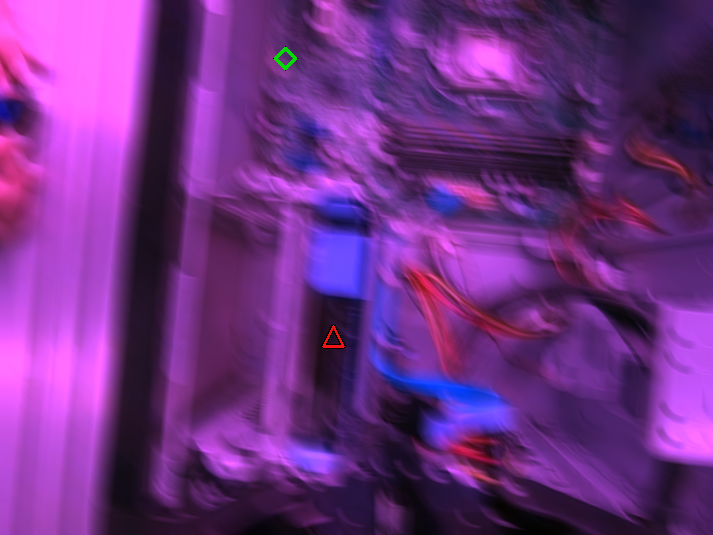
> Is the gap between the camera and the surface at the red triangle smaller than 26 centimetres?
yep
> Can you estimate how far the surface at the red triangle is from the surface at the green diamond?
24.7 centimetres
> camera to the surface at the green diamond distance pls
34.0 centimetres
